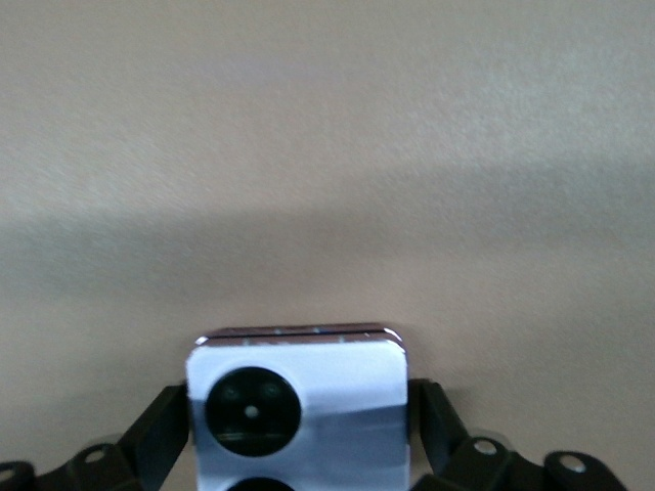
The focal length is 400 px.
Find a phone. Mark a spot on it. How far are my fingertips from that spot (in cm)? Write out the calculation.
Where the fingertips would meet: at (304, 391), depth ≈ 16.4 cm
Phone: at (299, 406), depth ≈ 12.4 cm
Ahead = object depth − fingertip depth = 12.4 − 16.4 = -4.0 cm
Right of the fingertips ≈ 0.1 cm
Down from the fingertips ≈ -0.9 cm
Total distance = √(ahead² + right² + down²) = √((-4.0)² + 0.1² + (-0.9)²) = 4.1 cm
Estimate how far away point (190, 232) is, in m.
0.14
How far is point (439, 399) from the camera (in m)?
0.13
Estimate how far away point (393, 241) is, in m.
0.14
